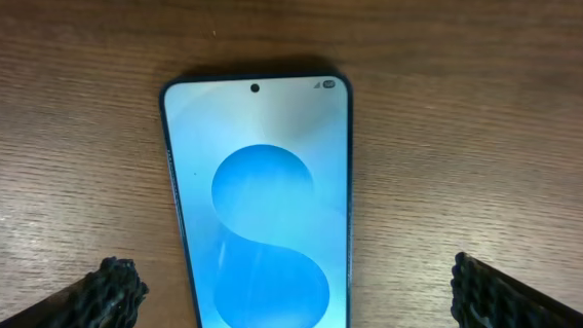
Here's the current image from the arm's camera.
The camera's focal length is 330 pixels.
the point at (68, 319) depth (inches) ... 2.7
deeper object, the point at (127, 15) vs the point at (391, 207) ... point at (391, 207)
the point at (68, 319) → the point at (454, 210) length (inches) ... 6.0
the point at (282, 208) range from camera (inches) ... 5.7
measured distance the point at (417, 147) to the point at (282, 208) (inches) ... 2.6
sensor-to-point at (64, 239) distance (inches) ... 6.3
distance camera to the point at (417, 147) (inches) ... 5.8
